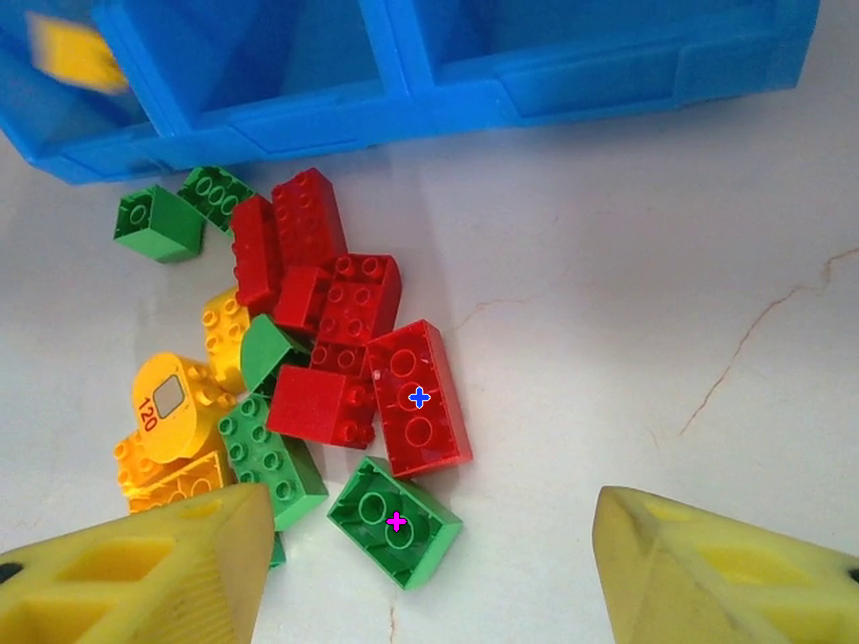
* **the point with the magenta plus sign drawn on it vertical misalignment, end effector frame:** Down: 10 centimetres.
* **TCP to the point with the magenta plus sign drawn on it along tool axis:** 9 centimetres.
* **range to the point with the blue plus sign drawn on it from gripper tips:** 14 centimetres.
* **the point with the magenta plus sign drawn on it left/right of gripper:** Left.
